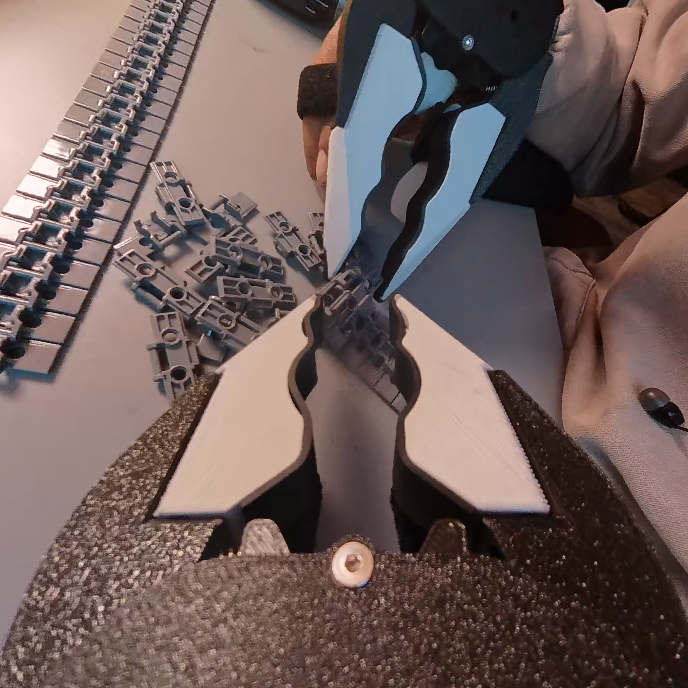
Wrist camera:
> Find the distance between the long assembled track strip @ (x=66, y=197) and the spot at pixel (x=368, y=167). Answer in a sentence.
The distance of the long assembled track strip @ (x=66, y=197) from the spot at pixel (x=368, y=167) is about 0.130 metres.
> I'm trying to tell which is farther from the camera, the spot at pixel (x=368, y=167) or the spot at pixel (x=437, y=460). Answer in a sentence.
From the camera's viewpoint, the farther of the spot at pixel (x=368, y=167) and the spot at pixel (x=437, y=460) is the spot at pixel (x=368, y=167).
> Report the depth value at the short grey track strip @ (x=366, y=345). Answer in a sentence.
From where the picture was taken, the short grey track strip @ (x=366, y=345) is about 0.187 metres away.
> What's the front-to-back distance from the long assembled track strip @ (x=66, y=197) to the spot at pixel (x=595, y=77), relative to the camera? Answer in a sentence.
Seen from the camera, the spot at pixel (x=595, y=77) lies further off than the long assembled track strip @ (x=66, y=197) by about 0.096 metres.
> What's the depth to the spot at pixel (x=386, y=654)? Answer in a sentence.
The distance from the camera to the spot at pixel (x=386, y=654) is 0.044 metres.
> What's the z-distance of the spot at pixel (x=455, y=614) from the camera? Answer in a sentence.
The estimated depth of the spot at pixel (x=455, y=614) from the camera is 0.047 metres.
